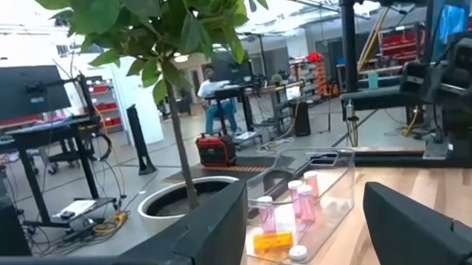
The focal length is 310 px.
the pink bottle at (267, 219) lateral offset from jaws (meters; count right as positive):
-0.03
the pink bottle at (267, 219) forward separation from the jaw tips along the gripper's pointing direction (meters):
0.34
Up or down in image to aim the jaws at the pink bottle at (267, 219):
down
